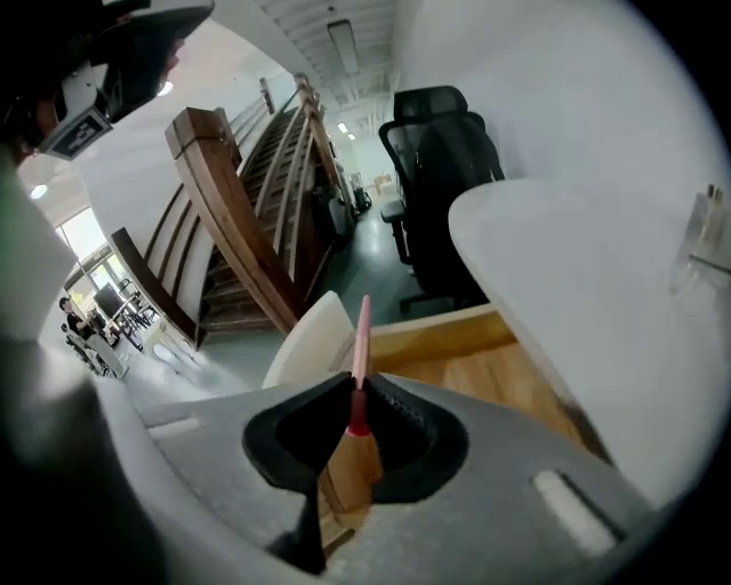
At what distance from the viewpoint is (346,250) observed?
202.7cm

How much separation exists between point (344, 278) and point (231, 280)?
3.805ft

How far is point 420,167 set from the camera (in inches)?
21.29

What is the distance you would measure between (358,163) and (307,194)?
2.930 m

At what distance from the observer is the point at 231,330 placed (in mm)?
1358

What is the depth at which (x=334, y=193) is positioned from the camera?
186.4 cm

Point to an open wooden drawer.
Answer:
(480, 367)

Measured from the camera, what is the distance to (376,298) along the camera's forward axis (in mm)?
1301

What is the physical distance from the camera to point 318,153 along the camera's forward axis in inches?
77.95

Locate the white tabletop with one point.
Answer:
(570, 263)

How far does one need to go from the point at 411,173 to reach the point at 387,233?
147.6 cm

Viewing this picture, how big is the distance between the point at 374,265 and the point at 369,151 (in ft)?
11.682

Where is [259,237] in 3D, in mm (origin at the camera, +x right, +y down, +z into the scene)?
(-447, -245, 703)

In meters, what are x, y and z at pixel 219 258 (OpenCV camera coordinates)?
(-1.591, -0.369, 1.653)

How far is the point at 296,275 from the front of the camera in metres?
1.294

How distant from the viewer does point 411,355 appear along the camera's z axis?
9.60 inches

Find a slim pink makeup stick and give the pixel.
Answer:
(362,333)

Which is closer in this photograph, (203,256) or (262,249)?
(262,249)

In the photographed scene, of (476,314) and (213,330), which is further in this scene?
(213,330)
